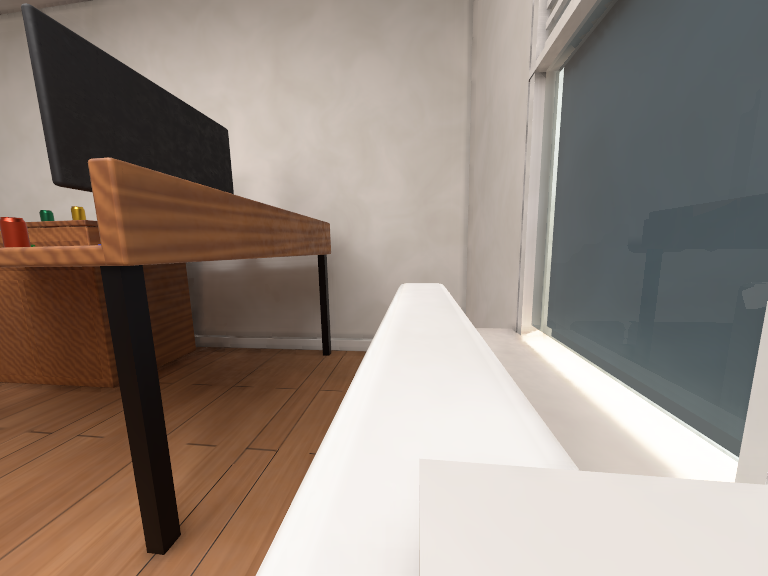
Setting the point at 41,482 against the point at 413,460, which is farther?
the point at 41,482

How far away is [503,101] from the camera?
110.9 cm

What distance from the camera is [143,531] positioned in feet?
2.472

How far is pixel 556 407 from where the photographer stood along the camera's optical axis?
1.692ft

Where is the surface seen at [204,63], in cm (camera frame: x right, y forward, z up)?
(-129.7, 195.6, 162.2)

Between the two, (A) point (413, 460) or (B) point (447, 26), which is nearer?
(A) point (413, 460)

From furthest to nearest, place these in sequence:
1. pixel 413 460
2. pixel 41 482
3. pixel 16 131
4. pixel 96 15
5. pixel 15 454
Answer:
1. pixel 16 131
2. pixel 96 15
3. pixel 15 454
4. pixel 41 482
5. pixel 413 460

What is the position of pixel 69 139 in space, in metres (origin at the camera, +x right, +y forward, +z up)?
(-1.050, 0.903, 0.496)

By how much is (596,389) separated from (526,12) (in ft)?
3.758

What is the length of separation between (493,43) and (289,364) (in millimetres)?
2104

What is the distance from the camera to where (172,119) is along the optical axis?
1284mm

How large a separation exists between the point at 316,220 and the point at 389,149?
75.1 cm

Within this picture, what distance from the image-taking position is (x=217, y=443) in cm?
109.6

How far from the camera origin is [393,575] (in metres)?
0.070

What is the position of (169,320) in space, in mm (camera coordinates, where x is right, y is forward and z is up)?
(-1515, 1912, -230)

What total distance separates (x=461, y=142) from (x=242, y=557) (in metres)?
2.197

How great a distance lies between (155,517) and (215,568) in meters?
0.196

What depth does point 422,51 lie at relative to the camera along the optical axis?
5.821 ft

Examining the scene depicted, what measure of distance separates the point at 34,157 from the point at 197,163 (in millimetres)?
2099

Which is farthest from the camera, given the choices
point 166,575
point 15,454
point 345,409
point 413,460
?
point 15,454

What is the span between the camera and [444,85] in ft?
5.861

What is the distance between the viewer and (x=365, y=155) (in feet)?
6.265

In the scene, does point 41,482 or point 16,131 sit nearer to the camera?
point 41,482
